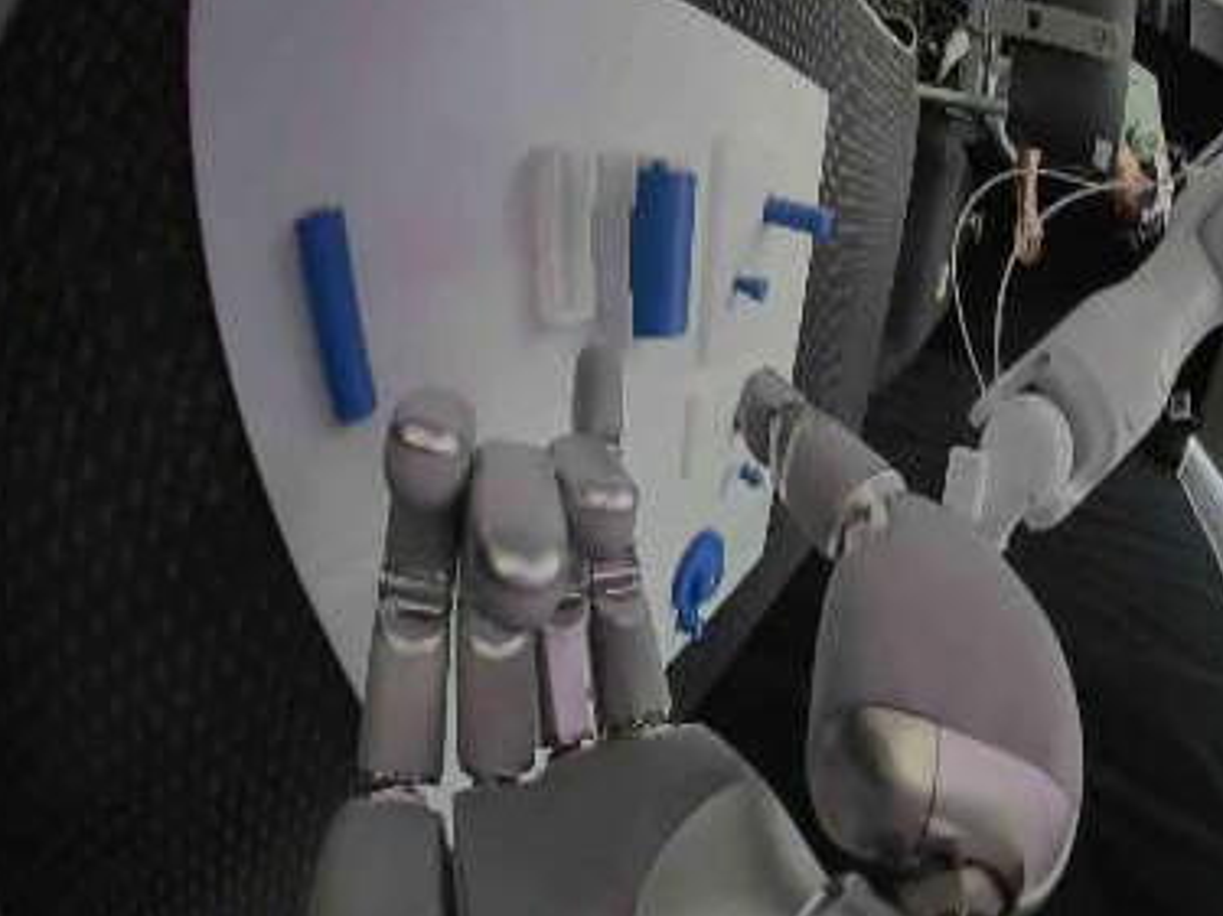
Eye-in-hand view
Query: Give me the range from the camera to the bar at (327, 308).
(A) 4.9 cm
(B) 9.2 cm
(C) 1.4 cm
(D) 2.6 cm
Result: B
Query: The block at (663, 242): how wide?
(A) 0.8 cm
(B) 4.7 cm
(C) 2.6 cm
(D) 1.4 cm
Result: C
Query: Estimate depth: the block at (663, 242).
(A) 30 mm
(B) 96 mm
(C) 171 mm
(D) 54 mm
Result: C
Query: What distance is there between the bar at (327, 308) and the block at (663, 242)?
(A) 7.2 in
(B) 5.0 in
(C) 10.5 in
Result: B
